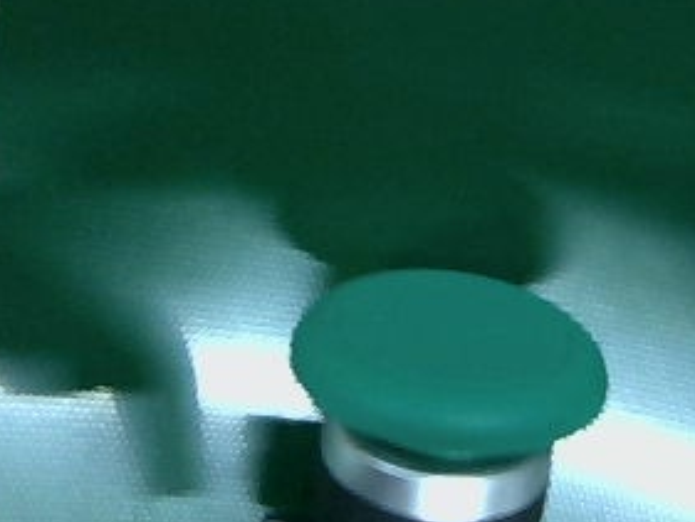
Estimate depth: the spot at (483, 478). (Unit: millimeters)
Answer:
131 mm.
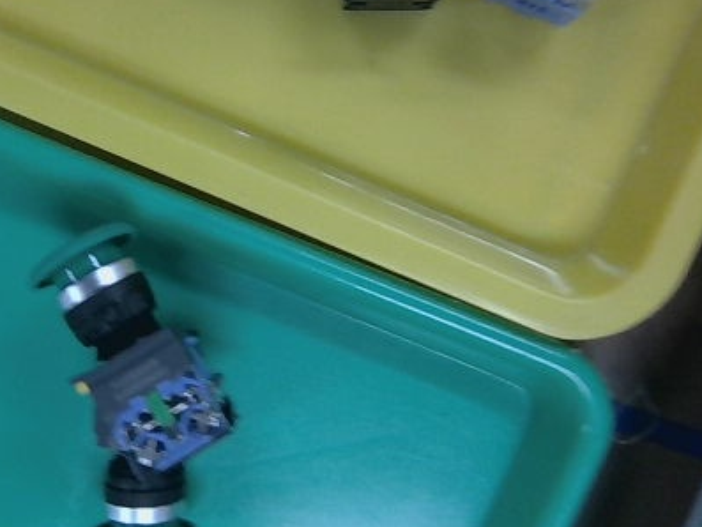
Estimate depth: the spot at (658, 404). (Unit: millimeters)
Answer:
316 mm.
